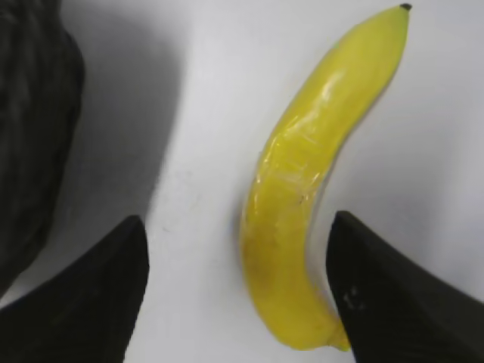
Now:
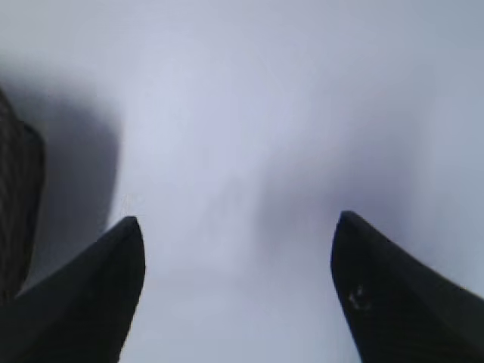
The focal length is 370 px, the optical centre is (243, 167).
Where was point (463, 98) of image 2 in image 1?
out of view
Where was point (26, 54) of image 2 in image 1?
out of view
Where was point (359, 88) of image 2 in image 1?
out of view
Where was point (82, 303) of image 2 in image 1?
on the gripper
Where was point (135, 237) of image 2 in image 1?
on the gripper
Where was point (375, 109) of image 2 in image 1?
out of view
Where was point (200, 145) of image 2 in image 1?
[256, 45]
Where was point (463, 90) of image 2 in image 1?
out of view
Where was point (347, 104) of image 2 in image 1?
out of view
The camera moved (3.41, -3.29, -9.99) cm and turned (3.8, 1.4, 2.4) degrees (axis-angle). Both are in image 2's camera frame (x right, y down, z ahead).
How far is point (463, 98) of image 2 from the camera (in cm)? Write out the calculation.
Same point in image 1: out of view, so can't triangulate
Estimated depth ≈ 27.6 cm
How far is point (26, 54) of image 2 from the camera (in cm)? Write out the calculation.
Same point in image 1: out of view, so can't triangulate
Estimated depth ≈ 30.0 cm
